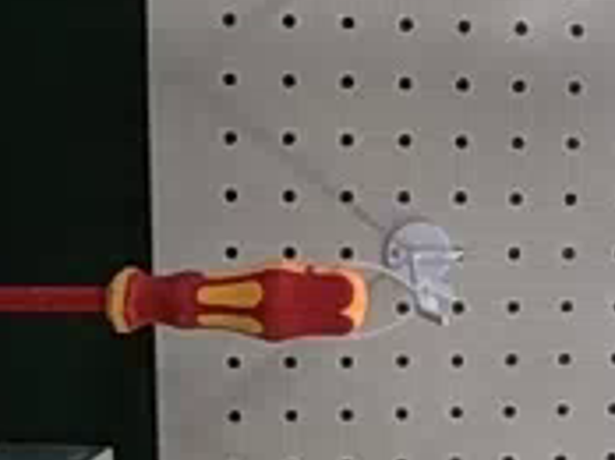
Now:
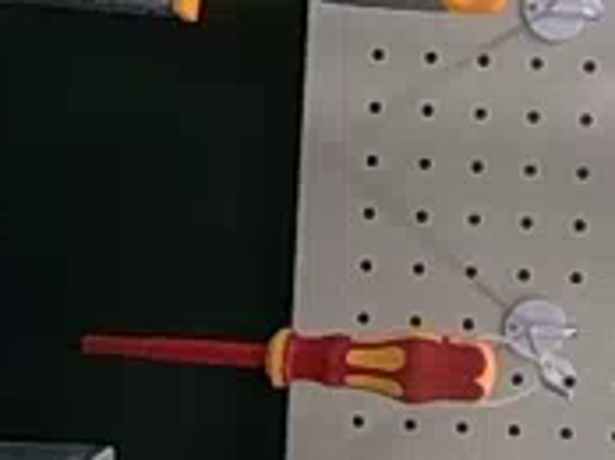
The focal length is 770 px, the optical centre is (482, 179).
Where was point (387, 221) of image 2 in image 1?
[250, 145]
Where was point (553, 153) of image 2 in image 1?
[430, 65]
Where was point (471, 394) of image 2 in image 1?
[341, 326]
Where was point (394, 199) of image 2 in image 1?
[257, 121]
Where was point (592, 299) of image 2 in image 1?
[478, 219]
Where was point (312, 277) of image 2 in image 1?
[171, 211]
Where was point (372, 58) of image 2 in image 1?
out of view
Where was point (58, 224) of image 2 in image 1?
out of view
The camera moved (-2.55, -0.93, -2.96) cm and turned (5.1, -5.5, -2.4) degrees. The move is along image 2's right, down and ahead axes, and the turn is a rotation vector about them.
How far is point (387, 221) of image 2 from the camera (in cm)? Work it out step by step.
Same point in image 1: (250, 145)
Lens distortion: small
Corrected for the turn = (250, 145) rotated by (-5.1, 5.5, 2.4) degrees = (329, 206)
Parallax in x = 329 - 387 = -58 px
Pixels from centre = 329 - 482 = -153 px
Depth = (focal length × move right - pixels from centre × move ahead) / parallax = (770 × (-2.55) - (-153) × (-2.96)) / (-58) = (-1963.5 - 452.88) / (-58) = -2416.38 / (-58) = 41.7 cm
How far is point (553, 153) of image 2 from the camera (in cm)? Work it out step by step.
Same point in image 1: (430, 65)
Lens distortion: small
Corrected for the turn = (430, 65) rotated by (-5.1, 5.5, 2.4) degrees = (508, 134)
Parallax in x = 508 - 553 = -45 px
Pixels from centre = 508 - 482 = 26 px
Depth = (focal length × move right - pixels from centre × move ahead) / parallax = (770 × (-2.55) - 26 × (-2.96)) / (-45) = (-1963.5 - (-76.96)) / (-45) = -1886.54 / (-45) = 41.9 cm
